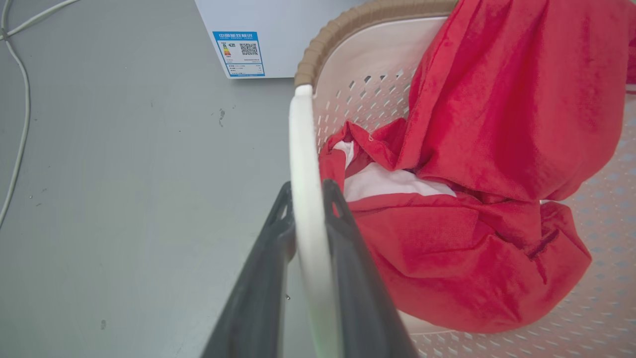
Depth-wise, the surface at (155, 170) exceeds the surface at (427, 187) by 231 mm.
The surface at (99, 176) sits 463 mm from the camera.
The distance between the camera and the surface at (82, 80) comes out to 526 mm.
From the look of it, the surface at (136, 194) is 454 mm from the camera.
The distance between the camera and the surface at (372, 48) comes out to 183 mm.
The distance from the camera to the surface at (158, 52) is 554 mm.
